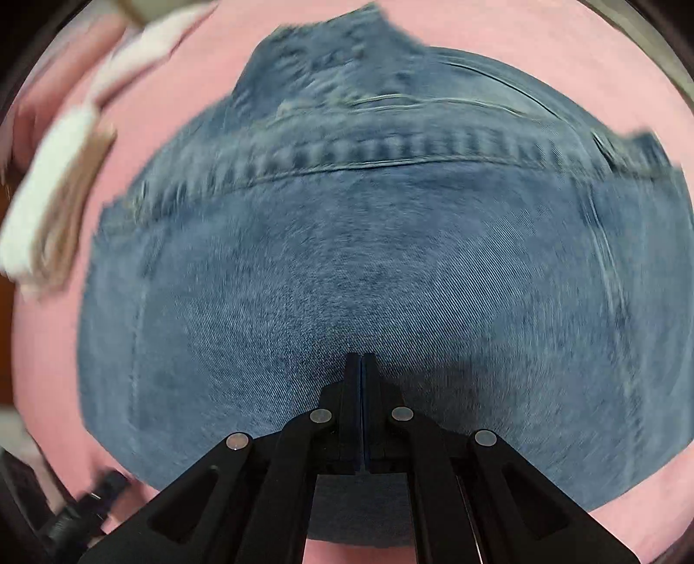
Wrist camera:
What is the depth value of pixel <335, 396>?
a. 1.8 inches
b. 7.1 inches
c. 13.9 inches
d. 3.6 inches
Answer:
d
